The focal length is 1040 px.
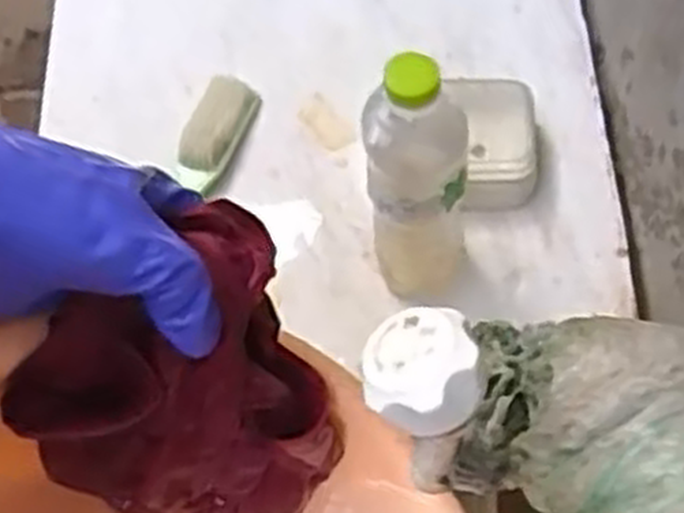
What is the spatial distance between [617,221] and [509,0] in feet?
0.763

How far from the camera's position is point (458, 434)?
0.373 meters

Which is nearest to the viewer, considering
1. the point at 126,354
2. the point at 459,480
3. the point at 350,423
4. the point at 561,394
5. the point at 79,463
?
the point at 561,394

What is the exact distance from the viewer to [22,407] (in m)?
0.435

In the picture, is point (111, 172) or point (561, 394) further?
point (111, 172)

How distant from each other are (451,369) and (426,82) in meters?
0.252

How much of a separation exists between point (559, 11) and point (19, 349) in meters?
0.586

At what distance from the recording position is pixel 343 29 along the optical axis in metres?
0.882

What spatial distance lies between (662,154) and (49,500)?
39.5 cm

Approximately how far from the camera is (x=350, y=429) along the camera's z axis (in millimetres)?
548

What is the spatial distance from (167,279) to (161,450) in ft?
0.289

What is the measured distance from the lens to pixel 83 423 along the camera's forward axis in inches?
17.18

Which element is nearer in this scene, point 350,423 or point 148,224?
point 148,224

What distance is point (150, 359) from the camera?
43.6 cm

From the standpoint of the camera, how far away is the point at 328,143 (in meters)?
0.823

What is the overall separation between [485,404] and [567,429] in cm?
3.0

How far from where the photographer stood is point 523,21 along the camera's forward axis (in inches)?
34.06

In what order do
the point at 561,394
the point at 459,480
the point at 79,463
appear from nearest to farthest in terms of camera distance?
the point at 561,394 → the point at 459,480 → the point at 79,463

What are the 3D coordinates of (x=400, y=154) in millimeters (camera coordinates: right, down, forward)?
(37, -64, 656)

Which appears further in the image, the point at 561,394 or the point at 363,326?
the point at 363,326

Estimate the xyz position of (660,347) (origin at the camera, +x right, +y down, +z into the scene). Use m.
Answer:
(0.114, 0.033, 0.363)

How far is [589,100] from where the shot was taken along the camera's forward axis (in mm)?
826

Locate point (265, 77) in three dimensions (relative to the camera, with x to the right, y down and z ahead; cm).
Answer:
(-6.2, -14.7, 86.3)
